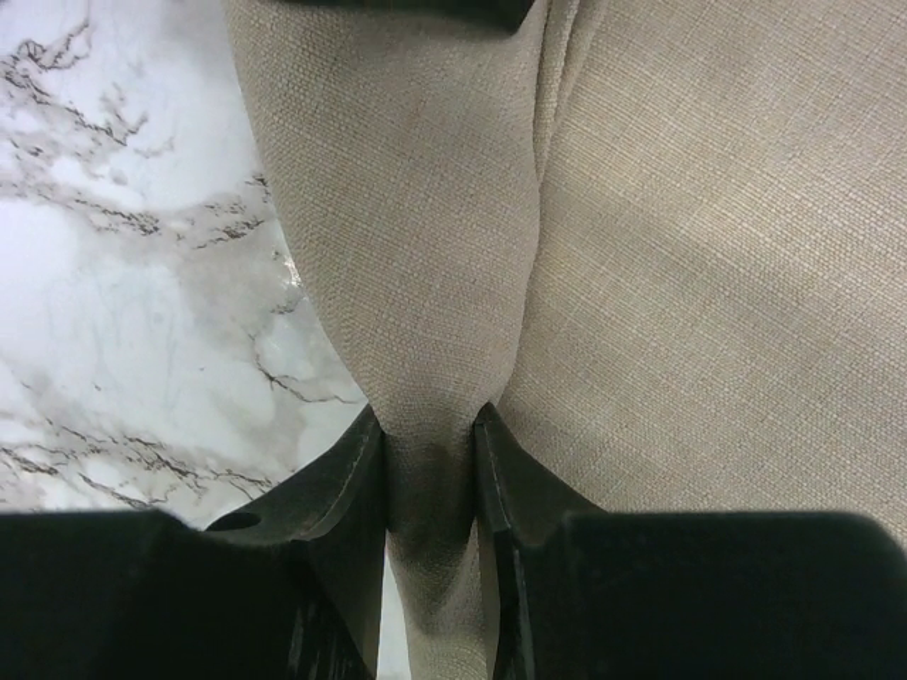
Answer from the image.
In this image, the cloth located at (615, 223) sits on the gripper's right.
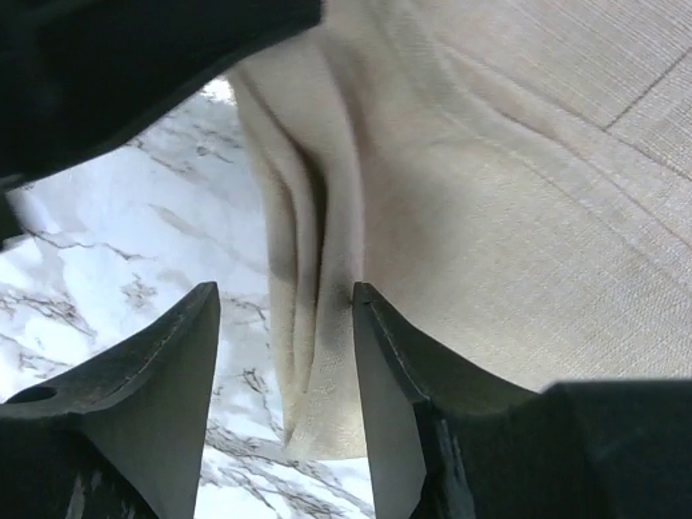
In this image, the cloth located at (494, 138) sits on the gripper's right.
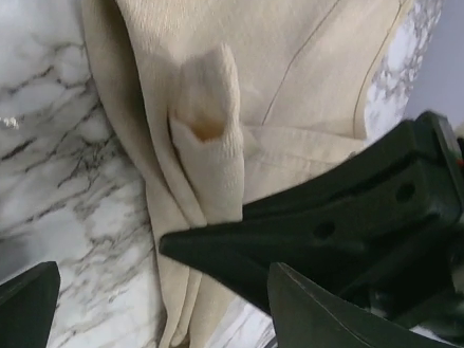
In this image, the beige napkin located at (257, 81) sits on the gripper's right.
